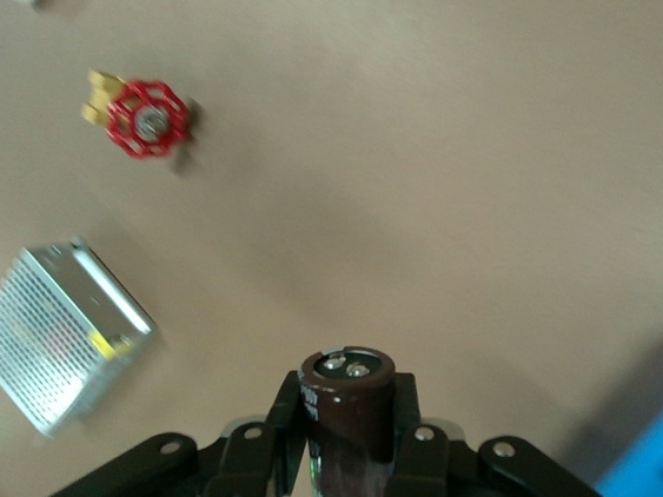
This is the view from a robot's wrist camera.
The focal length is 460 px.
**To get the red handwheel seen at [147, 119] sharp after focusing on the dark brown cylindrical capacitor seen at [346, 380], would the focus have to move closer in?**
no

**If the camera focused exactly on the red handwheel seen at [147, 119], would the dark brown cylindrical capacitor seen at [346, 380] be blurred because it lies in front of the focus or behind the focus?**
in front of the focus

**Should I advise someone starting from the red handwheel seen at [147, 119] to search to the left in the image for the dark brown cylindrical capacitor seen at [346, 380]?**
no

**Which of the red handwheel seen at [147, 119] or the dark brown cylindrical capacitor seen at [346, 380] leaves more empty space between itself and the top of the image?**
the dark brown cylindrical capacitor

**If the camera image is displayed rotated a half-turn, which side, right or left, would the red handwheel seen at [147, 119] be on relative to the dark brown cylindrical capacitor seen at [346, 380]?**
right

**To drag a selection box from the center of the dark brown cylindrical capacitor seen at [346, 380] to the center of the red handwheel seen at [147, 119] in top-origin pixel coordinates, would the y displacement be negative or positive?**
negative

